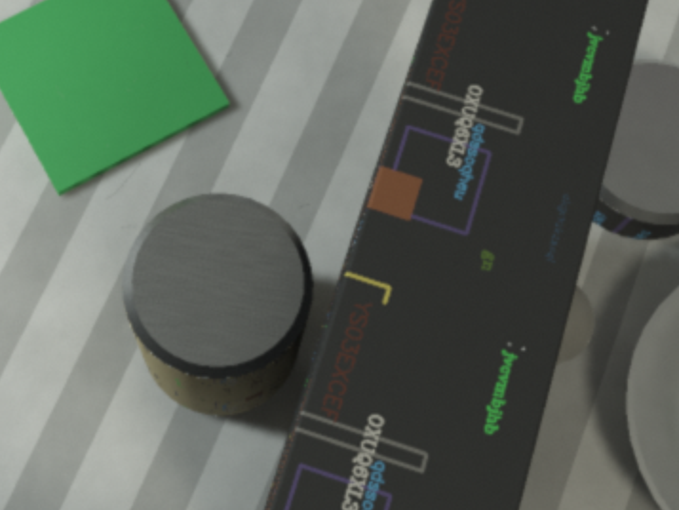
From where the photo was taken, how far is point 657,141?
1.839 ft

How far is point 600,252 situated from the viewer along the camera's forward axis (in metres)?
0.58

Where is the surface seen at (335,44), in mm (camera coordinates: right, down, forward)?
(-2, -109, 598)

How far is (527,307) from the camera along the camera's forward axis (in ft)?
0.95

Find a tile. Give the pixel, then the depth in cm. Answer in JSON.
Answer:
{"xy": [99, 73], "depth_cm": 57.7}

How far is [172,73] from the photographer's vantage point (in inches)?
22.84

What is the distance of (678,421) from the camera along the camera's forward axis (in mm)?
556

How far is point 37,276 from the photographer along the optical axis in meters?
0.55

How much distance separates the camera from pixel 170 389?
505 millimetres

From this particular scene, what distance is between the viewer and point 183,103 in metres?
0.58
